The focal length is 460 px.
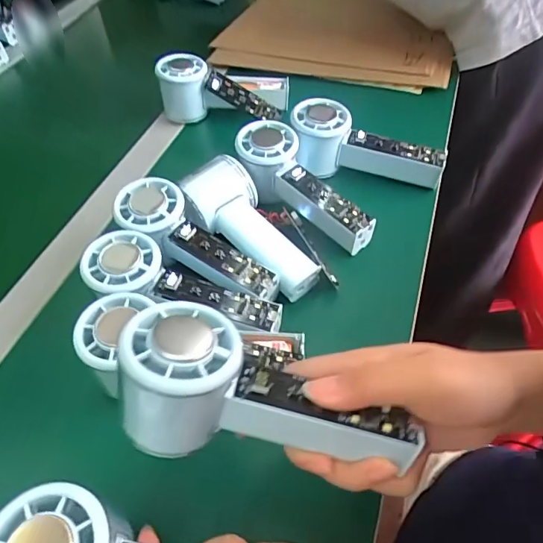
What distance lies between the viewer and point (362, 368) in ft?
0.757

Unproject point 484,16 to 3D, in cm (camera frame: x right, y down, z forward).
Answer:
(24.8, -29.7, 53.0)

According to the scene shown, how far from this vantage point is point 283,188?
1.373 ft

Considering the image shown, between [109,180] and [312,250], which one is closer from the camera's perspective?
[312,250]

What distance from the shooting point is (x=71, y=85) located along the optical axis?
72.8 centimetres

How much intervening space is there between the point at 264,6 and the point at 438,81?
35.9cm

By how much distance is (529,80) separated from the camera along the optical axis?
0.574 meters

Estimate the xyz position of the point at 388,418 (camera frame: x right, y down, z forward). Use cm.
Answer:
(5.9, 7.3, 22.7)

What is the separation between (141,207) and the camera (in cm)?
36.6

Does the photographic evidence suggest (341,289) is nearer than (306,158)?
Yes

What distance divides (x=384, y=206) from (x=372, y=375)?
0.834ft

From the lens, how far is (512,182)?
0.666 metres

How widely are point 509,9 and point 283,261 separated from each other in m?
0.429

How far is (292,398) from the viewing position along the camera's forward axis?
0.228 metres

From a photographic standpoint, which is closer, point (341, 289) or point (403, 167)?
point (341, 289)

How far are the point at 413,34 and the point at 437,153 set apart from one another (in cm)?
29.0

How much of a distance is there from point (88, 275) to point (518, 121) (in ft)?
1.874

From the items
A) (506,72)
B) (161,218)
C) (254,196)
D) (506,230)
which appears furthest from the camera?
(506,230)

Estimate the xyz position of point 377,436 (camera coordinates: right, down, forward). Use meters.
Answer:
(0.051, 0.079, 0.219)

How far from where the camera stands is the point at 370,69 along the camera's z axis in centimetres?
58.4

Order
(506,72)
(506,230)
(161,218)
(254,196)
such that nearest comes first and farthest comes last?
(161,218) < (254,196) < (506,72) < (506,230)

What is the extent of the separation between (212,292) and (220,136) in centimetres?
27.3

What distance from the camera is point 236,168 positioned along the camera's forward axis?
1.312ft
